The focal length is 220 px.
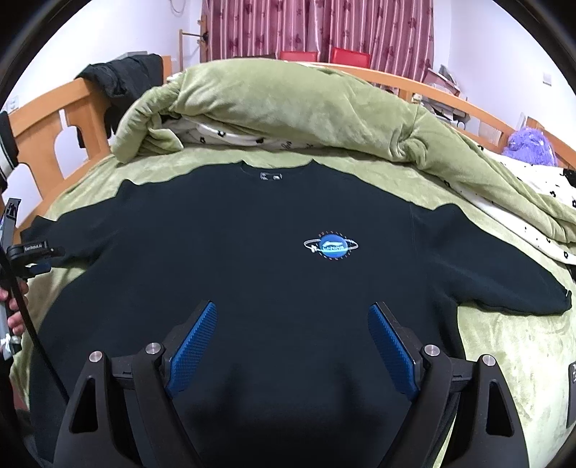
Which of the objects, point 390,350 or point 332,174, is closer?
point 390,350

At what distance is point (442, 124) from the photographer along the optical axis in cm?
45.2

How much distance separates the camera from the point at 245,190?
1.273 ft

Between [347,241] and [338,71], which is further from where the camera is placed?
[338,71]

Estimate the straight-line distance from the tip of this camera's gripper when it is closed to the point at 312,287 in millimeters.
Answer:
122

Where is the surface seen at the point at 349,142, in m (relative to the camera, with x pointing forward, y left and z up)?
(0.496, -0.139, 0.256)

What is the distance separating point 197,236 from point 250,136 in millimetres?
360

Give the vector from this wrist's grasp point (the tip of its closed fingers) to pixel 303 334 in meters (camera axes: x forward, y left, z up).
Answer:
(0.079, -0.010, -0.051)

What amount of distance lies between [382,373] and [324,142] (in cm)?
50.1

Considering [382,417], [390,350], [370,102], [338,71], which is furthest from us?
[338,71]

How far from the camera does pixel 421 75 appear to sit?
4.790 feet

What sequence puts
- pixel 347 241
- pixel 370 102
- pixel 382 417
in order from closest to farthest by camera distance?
1. pixel 382 417
2. pixel 347 241
3. pixel 370 102

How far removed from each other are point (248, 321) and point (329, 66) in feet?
3.060

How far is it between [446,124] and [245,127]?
591 millimetres

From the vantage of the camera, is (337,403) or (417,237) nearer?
(337,403)

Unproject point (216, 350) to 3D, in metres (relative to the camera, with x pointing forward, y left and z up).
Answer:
(0.191, 0.074, -0.102)

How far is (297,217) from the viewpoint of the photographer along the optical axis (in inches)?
13.24

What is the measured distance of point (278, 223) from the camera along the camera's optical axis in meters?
0.326

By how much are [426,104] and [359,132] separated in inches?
60.61

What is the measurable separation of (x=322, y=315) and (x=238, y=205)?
0.227 meters

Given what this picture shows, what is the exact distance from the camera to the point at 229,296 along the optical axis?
0.237m

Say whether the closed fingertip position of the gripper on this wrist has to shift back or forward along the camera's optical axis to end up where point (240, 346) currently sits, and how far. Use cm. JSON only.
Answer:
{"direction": "forward", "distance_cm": 6.7}

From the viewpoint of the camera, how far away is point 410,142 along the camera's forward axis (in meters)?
0.487

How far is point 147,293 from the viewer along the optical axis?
0.743 ft

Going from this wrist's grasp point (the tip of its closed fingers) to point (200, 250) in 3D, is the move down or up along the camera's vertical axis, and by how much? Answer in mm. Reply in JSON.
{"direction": "up", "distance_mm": 31}

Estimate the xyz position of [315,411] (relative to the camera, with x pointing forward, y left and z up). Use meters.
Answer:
(0.152, -0.020, -0.142)

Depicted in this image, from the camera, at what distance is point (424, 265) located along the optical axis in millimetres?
273
